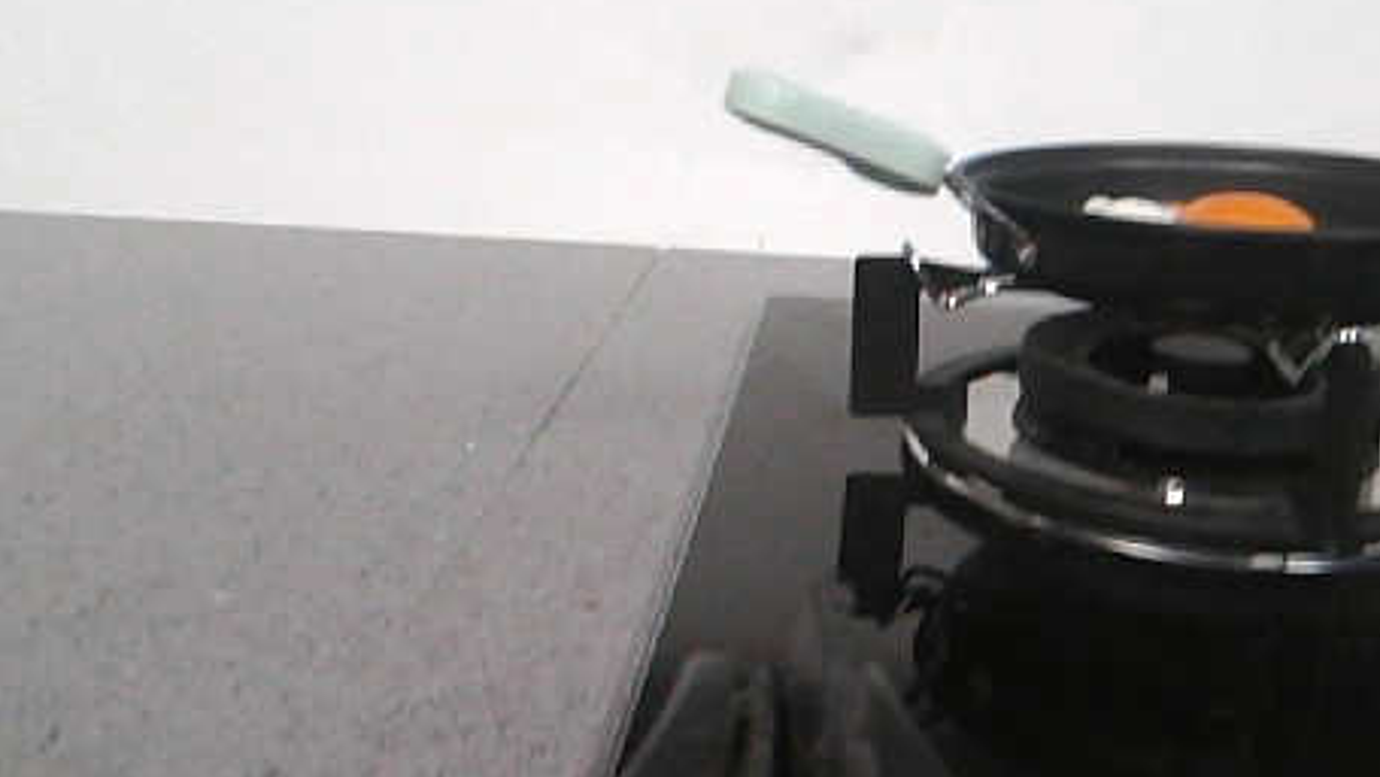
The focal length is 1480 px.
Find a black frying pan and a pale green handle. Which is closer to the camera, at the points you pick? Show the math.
Black frying pan: at (1332, 271), depth ≈ 35.7 cm
Pale green handle: at (896, 156), depth ≈ 39.6 cm
Comparison: 35.7 < 39.6
Closer: black frying pan
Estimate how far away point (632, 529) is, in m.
0.414
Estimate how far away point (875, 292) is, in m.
0.441
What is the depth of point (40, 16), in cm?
72.0
